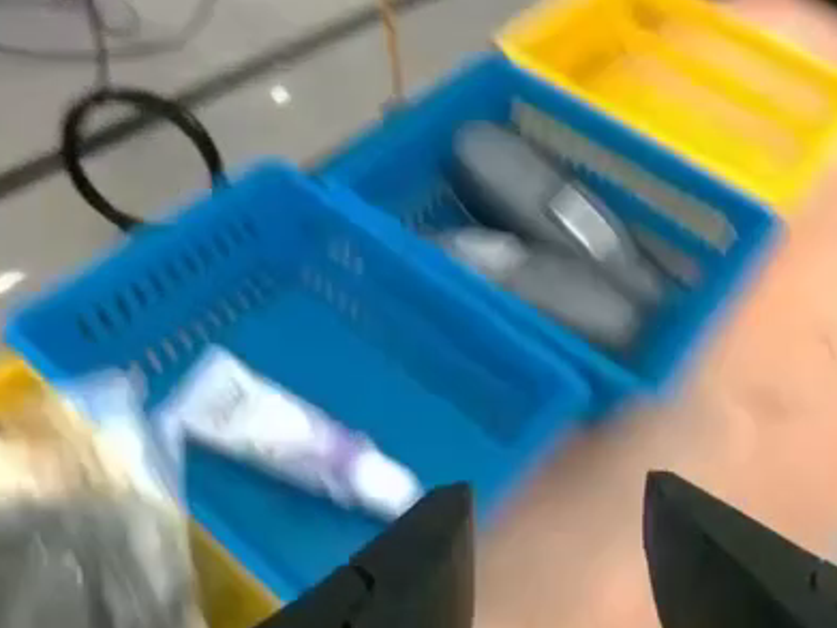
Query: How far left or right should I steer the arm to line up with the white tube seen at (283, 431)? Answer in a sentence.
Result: Relative to the jaws, the side-to-side position of the white tube seen at (283, 431) is 8.4 centimetres left.
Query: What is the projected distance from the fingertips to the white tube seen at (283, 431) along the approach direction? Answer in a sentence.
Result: In the pointing direction, the distance still to close between the jaws and the white tube seen at (283, 431) is 12.5 centimetres.
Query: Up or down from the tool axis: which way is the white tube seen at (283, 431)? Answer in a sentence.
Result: For pointing at the white tube seen at (283, 431), the required vertical shift in the gripper's own frame is down.
